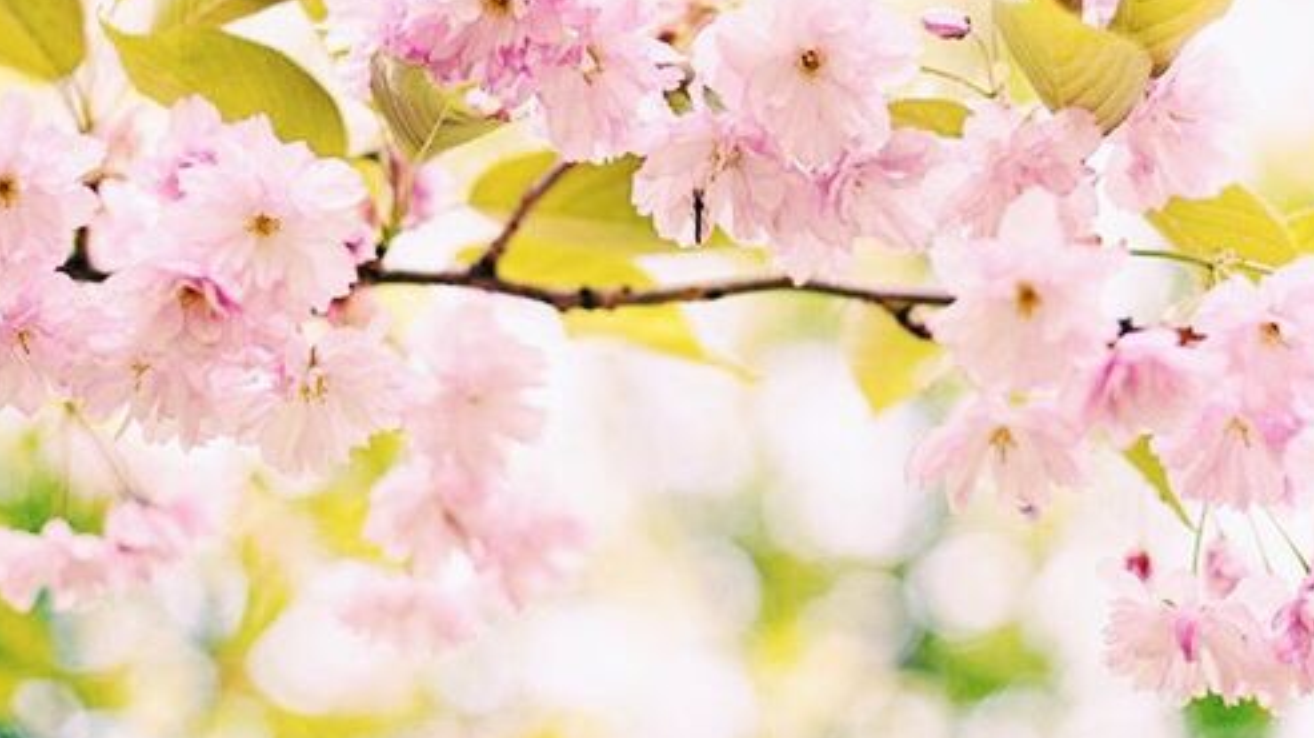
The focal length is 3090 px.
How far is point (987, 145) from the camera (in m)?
0.550
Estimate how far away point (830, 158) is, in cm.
55.4
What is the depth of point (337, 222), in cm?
56.6
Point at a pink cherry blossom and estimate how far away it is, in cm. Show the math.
Location: (811, 62)
Endpoints: (694, 59), (912, 65)
Span in pixels = sqrt((912 - 694)^2 + (65 - 59)^2) = 218 px
Actual span: about 3.9 cm
Distance from the camera = focal length * actual span / span in pixels = 3090 * 3.9 / 218 = 55.3 cm
